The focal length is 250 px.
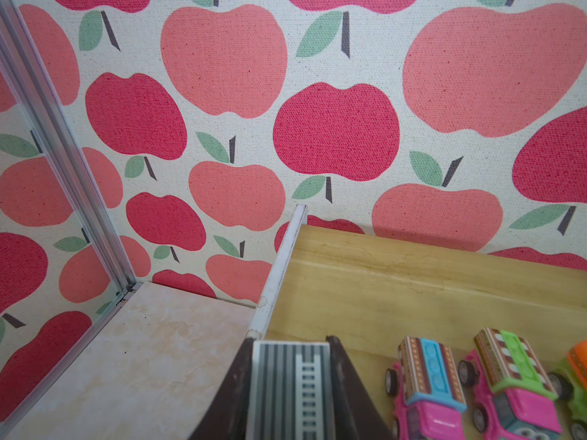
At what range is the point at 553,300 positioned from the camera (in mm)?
209

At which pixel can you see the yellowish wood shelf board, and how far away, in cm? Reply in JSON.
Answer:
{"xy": [429, 290], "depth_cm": 21.5}

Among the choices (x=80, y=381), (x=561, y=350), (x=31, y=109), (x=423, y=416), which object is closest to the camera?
(x=423, y=416)

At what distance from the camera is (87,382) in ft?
1.51

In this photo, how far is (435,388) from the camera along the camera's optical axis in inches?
5.00

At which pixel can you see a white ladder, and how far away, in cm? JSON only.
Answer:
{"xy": [308, 402], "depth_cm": 7.1}

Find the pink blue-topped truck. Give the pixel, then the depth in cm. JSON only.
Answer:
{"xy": [426, 380], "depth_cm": 13.0}

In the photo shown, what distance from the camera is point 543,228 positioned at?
1.223 feet

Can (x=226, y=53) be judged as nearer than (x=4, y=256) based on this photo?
Yes

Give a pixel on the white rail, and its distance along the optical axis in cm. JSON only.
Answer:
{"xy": [283, 267], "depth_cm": 19.7}

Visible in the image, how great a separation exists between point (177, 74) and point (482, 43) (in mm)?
404

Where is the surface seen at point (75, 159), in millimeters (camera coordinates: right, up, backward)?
(-422, 110, -465)

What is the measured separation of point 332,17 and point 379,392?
0.36 metres

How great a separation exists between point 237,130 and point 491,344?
0.38 meters

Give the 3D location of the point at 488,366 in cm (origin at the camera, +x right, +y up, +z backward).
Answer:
(11.0, -7.7, -14.4)

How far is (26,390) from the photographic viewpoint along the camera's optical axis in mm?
478

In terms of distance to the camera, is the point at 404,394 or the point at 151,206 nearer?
the point at 404,394

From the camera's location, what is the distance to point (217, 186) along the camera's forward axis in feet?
1.49

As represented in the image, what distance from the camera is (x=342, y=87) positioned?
332mm

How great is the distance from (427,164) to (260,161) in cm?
25.7

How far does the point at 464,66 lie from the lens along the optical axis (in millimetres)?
296
